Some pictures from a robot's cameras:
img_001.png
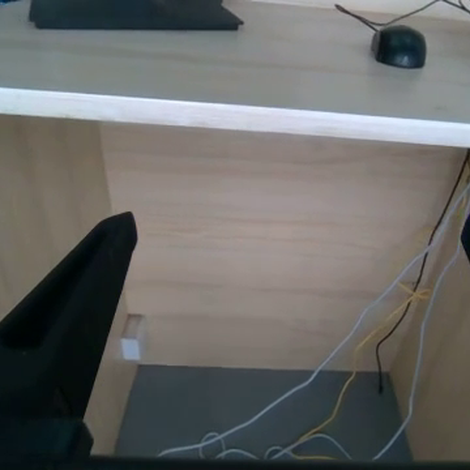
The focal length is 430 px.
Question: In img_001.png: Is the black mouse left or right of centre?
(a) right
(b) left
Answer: (a) right

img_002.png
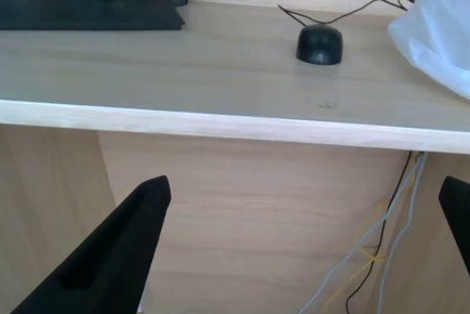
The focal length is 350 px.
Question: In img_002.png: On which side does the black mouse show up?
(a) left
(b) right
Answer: (b) right

